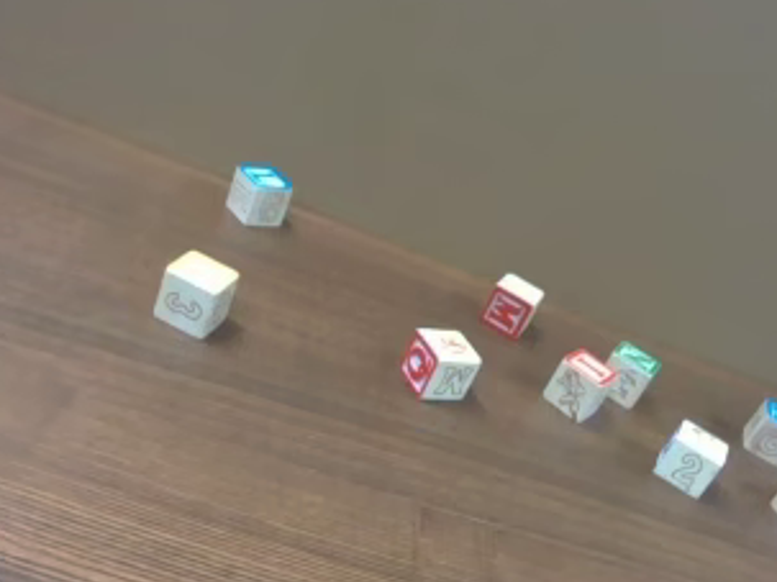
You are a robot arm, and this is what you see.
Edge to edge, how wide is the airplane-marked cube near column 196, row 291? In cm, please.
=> 3.5
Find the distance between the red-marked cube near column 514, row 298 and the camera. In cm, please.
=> 56.9
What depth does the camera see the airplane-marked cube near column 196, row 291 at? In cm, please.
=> 42.2
